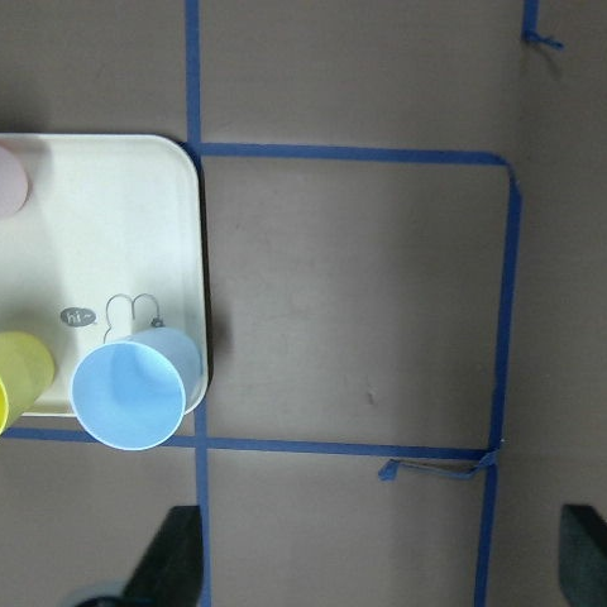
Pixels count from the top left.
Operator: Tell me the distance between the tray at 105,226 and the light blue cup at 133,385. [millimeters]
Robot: Best guess: 121 millimeters.
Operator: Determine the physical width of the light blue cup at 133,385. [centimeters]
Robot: It measures about 8.6 centimeters.
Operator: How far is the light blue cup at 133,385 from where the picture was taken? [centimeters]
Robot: The depth is 42.7 centimeters.
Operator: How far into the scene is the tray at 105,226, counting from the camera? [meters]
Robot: That's 0.440 meters.
